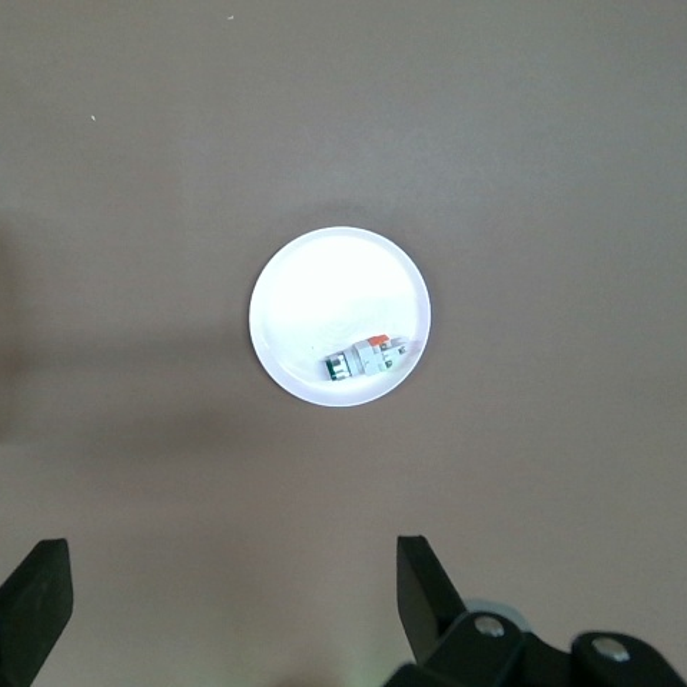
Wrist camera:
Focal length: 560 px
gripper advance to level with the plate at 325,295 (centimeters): 42.2
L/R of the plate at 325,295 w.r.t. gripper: right
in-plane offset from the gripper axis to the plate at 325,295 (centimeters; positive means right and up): 7.2, 6.3
